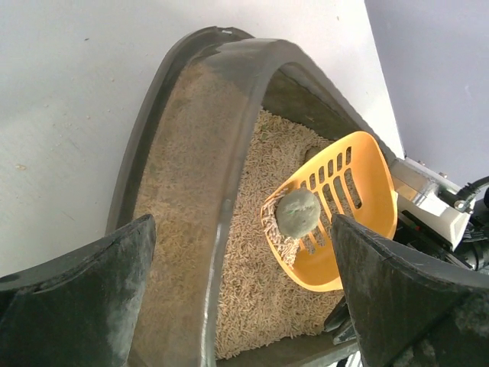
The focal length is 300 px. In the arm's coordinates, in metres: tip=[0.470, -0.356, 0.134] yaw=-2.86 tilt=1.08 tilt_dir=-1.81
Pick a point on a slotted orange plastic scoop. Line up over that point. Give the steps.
Slotted orange plastic scoop: at (347, 175)
Going straight down, the gripper lands at: (146, 208)
Gap right in the picture ≈ 0.109 m
Gap up in the picture ≈ 0.024 m
Picture right, in the arm's axes = (cos(yaw), sin(yaw)) = (cos(-2.86), sin(-2.86)) = (-0.961, -0.278)
Picture up, in the arm's axes = (-sin(yaw), cos(yaw)) = (0.278, -0.961)
Move = gap right · picture right + gap up · picture up = 0.109 · (-0.961, -0.278) + 0.024 · (0.278, -0.961) = (-0.098, -0.053) m
New position = tip + move = (0.470, -0.356) + (-0.098, -0.053) = (0.372, -0.409) m
Distance to move = √((-0.098)² + (-0.053)²) = 0.111 m
Lined up already (within 0.02 m)? 0.111 ≥ 0.02, so no
